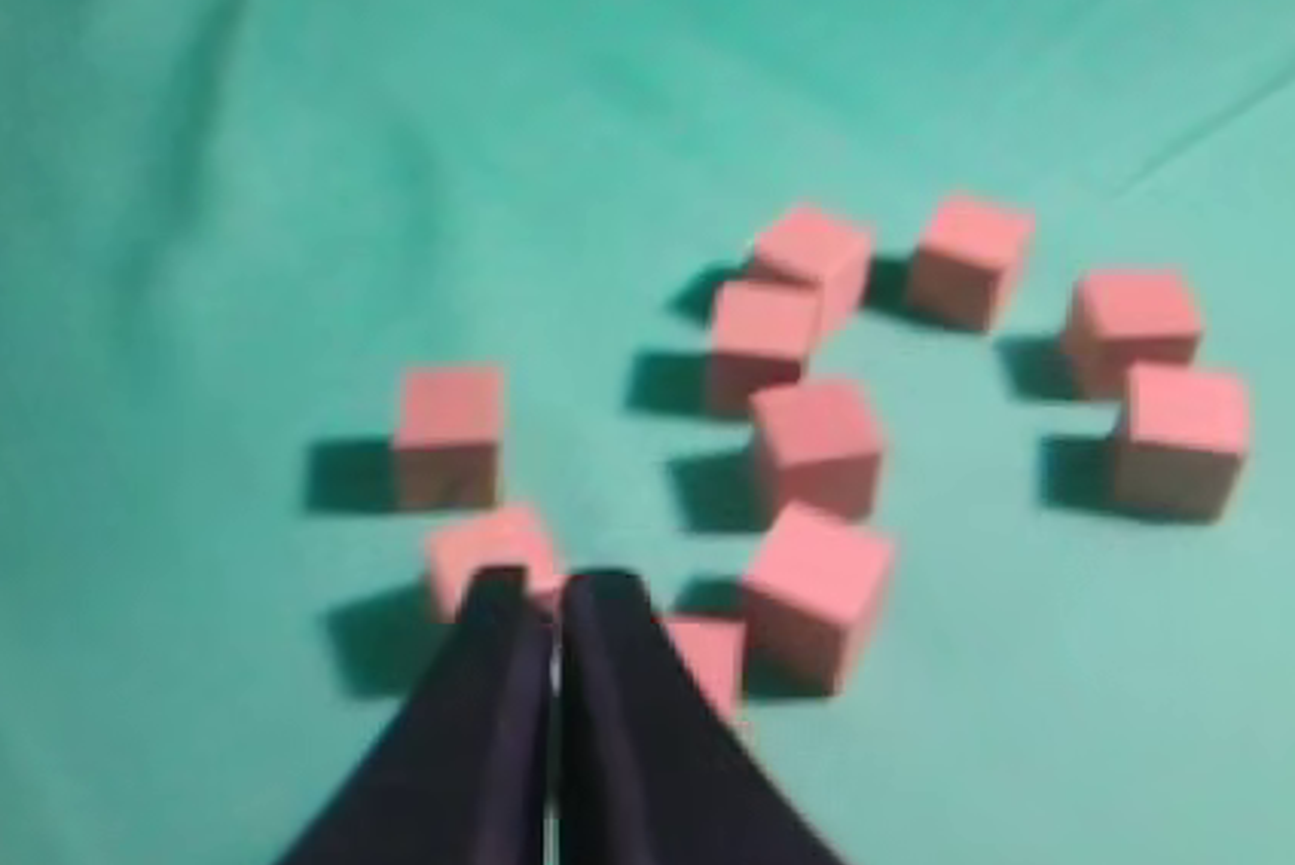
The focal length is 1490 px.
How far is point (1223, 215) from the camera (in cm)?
54.8
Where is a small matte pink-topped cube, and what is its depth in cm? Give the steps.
Location: (820, 435)
Edges: (752, 449), (884, 449)
Size in pixels = 884 − 752 = 132 px
Physical size ≈ 3.7 cm
Distance = focal length × physical size ÷ size in pixels = 1490 × 3.7 ÷ 132 = 41.8 cm
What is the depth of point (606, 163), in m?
0.590
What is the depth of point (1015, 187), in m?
0.565
